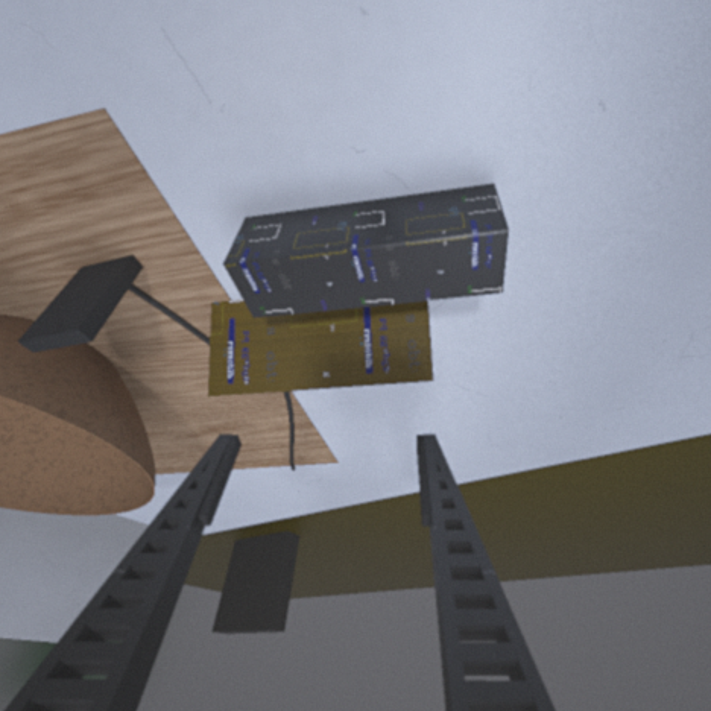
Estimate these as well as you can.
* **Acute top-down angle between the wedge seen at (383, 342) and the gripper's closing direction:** 9 degrees
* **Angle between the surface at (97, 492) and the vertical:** 27 degrees
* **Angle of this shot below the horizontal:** 40 degrees
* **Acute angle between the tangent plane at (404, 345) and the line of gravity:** 29 degrees
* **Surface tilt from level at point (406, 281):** 0 degrees
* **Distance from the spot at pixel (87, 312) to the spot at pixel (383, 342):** 16.1 cm
